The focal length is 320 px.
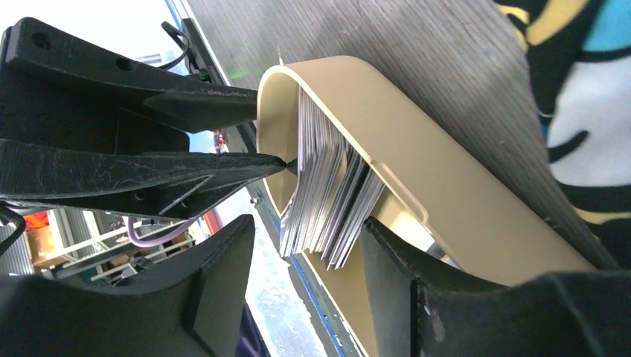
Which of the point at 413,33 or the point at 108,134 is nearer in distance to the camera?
the point at 413,33

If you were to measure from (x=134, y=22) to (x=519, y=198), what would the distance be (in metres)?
0.681

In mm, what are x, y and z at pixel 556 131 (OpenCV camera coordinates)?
(53, -11, 69)

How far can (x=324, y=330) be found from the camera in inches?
13.08

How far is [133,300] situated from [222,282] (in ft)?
0.158

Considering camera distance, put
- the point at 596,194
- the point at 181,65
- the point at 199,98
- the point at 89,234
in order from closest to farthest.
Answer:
the point at 596,194
the point at 199,98
the point at 181,65
the point at 89,234

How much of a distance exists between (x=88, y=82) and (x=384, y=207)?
158 mm

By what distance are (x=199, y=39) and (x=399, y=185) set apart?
35.7cm

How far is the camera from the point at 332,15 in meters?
0.162

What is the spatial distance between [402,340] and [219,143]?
1.266 ft

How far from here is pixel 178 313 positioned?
0.066 meters

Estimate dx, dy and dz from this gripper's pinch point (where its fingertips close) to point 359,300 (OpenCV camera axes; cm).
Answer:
(2.8, 4.3, 1.8)

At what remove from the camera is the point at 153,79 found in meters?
0.164

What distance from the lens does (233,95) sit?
17.2cm

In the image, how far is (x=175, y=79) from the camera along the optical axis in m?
0.168

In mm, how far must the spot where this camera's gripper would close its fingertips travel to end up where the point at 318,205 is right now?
12

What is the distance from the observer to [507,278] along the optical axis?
8.8 cm

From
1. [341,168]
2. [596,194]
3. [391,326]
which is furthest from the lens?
[341,168]

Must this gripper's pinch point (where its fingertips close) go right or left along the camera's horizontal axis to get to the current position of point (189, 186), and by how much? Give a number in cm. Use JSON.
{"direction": "left", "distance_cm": 6.3}

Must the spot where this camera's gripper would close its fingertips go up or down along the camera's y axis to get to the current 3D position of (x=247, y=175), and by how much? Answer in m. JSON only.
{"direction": "up", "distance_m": 0.022}

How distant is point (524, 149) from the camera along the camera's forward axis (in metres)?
0.103

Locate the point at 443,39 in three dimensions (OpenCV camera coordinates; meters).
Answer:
(0.047, -0.051, 0.115)

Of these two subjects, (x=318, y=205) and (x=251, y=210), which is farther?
(x=251, y=210)

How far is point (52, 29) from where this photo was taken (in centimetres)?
14.5

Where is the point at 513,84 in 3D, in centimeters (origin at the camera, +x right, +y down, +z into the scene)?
(6.3, -3.1, 10.0)

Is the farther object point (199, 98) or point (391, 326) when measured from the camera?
point (199, 98)

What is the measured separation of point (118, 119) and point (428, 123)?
0.531ft
